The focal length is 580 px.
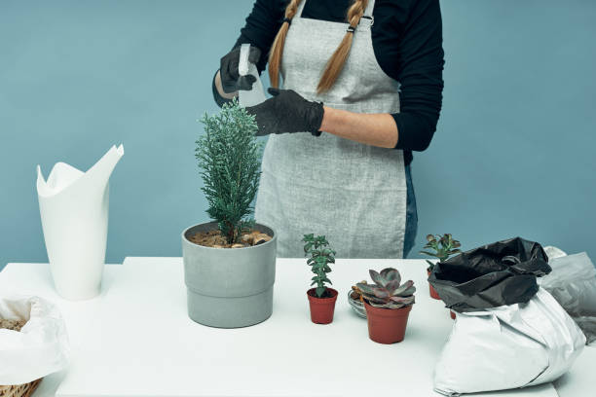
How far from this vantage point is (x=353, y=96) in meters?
1.67

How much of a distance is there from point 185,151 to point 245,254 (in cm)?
138

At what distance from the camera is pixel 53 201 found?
3.64ft

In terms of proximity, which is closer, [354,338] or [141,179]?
[354,338]

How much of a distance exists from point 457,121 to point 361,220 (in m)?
0.77

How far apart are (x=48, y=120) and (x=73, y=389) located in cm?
166

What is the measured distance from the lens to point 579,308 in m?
1.08

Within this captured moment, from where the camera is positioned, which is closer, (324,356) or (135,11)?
(324,356)

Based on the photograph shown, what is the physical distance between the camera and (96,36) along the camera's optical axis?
7.30 feet

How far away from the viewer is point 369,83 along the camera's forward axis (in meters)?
1.66

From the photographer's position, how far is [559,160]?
2.29 metres

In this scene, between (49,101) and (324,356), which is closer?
(324,356)

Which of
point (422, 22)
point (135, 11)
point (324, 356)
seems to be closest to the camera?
point (324, 356)

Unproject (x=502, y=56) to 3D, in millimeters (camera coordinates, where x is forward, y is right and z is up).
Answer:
(2203, 775, 538)

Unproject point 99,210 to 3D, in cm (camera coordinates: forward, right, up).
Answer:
(115, -39, -2)

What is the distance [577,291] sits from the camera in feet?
3.56

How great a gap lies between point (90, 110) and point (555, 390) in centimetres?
196

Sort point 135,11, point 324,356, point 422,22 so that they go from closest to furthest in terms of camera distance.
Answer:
1. point 324,356
2. point 422,22
3. point 135,11

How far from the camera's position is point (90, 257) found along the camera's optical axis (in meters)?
1.17

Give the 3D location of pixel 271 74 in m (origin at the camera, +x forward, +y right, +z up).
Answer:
(1.76, -0.08, 0.38)

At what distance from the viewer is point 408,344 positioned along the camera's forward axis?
1.03m

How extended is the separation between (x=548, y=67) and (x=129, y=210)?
1.74 m

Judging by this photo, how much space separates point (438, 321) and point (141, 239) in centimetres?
157
